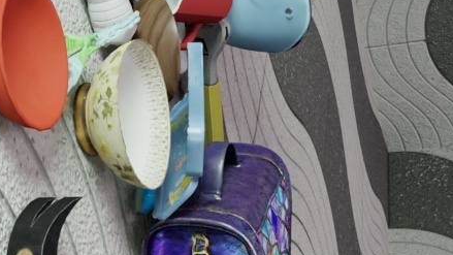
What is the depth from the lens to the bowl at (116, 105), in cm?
90.3
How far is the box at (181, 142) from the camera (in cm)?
101.3
